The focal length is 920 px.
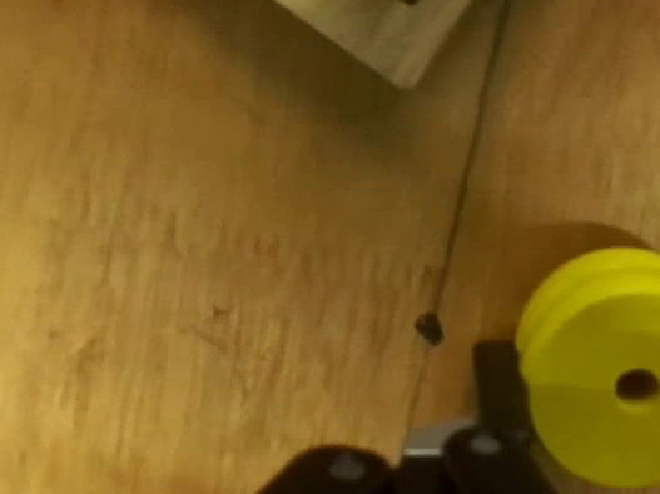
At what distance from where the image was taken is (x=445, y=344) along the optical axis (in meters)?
0.173

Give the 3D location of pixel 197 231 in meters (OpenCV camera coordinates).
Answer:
(-0.024, -0.003, 0.174)

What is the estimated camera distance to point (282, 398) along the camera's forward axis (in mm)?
178

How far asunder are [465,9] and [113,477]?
0.110 metres

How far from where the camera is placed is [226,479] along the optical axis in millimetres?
181

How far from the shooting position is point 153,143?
0.172m

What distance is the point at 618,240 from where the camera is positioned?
0.166 metres

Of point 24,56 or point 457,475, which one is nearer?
point 457,475

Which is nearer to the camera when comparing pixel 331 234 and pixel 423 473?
pixel 423 473

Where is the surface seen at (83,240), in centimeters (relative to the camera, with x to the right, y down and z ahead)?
(-4.4, -0.1, 17.6)

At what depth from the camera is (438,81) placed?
0.165 meters

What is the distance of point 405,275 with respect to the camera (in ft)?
0.563

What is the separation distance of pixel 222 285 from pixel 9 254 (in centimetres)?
3.9

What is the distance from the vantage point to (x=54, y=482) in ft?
0.606

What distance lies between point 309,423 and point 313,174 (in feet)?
0.157

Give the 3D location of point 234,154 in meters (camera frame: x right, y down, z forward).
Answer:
(-0.017, -0.017, 0.171)

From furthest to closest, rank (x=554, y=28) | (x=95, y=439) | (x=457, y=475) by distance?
(x=95, y=439), (x=554, y=28), (x=457, y=475)

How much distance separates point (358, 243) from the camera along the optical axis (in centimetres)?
17.2

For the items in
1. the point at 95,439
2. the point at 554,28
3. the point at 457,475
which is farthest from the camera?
the point at 95,439

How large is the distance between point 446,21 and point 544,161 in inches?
1.27

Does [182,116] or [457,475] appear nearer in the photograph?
[457,475]

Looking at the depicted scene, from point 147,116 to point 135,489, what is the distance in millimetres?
72
